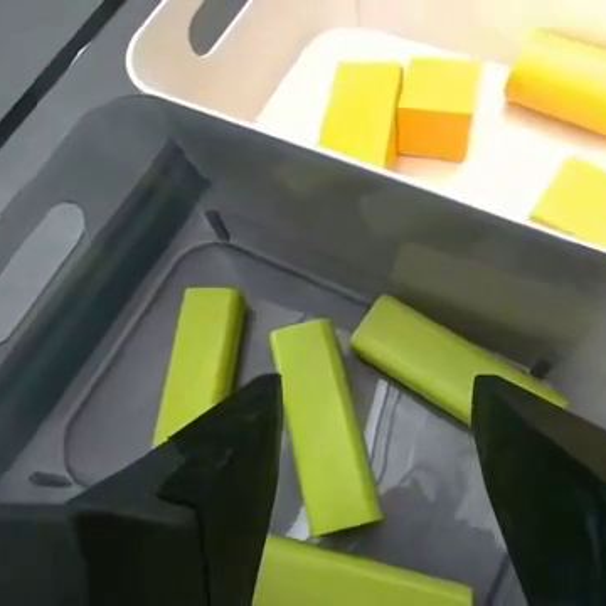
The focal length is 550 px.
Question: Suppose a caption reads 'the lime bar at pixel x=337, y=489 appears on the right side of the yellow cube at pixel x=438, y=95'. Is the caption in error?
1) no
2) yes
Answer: 2

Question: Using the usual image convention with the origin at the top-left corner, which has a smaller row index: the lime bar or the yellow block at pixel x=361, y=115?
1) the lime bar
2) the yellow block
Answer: 2

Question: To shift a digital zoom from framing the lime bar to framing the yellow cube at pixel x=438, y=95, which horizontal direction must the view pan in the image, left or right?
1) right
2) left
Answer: 1

